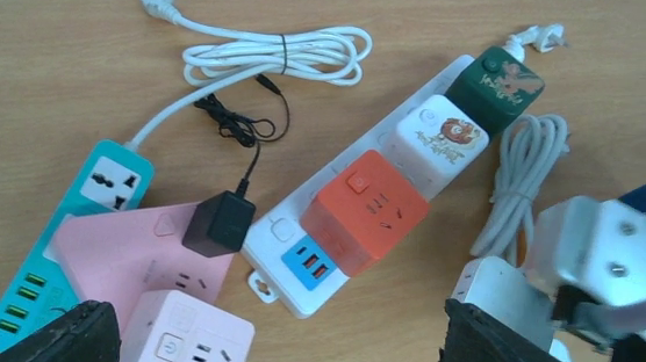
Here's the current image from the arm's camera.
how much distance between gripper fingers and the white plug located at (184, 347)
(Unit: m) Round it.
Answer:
around 0.17 metres
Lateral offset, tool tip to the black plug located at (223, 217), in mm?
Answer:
36 millimetres left
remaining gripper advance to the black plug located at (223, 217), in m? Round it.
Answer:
around 0.17 metres
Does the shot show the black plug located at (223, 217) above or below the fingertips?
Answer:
above
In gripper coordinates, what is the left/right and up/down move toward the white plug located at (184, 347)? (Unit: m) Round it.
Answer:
0.05 metres left and 0.12 metres down
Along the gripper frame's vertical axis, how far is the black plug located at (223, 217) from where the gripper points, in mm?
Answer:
81 millimetres down
